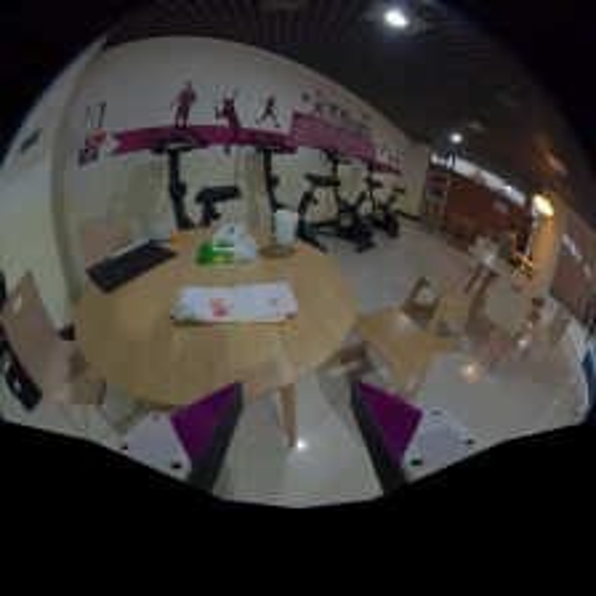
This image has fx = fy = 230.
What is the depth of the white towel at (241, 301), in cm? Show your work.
Real size: about 28.8 cm
Edges: (176, 301), (294, 301)
Size in pixels = 294 - 176 = 118 px
Distance from the camera = focal length * real size / size in pixels = 230 * 28.8 / 118 = 56.1 cm
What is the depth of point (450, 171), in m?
5.326
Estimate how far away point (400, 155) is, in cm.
531.2
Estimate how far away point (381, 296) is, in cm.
238.3
